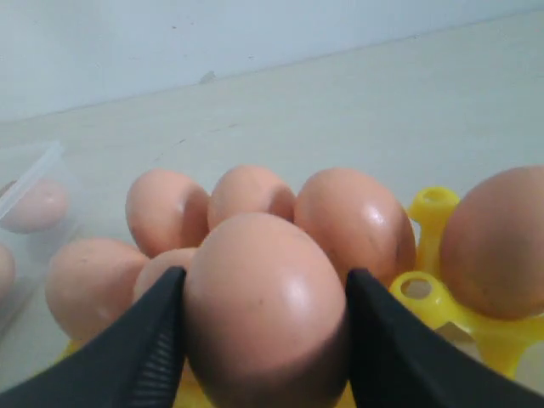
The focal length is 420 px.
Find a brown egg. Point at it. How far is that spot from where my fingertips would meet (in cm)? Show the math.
Where the fingertips would meet: at (268, 298), depth ≈ 12.0 cm
Brown egg: at (265, 297), depth ≈ 8.9 cm
Forward = object depth - fingertip depth = 8.9 - 12.0 = -3.1 cm
Right of the fingertips ≈ -0.1 cm
Down from the fingertips ≈ -0.8 cm
Straight-line distance = √(forward² + right² + down²) = √((-3.1)² + (-0.1)² + (-0.8)²) = 3.2 cm
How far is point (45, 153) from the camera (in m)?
0.297
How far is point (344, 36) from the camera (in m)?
0.407
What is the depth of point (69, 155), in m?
0.431
